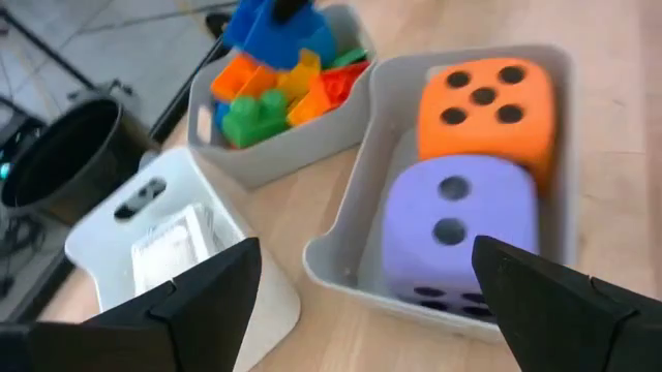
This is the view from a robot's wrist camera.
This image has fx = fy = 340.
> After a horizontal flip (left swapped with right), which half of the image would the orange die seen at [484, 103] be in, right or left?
left
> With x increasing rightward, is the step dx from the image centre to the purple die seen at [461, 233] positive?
yes
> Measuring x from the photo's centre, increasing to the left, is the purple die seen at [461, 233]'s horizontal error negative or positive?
negative
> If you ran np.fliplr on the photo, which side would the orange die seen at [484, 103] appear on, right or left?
left
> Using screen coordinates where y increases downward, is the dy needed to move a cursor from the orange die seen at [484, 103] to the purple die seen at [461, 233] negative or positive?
positive
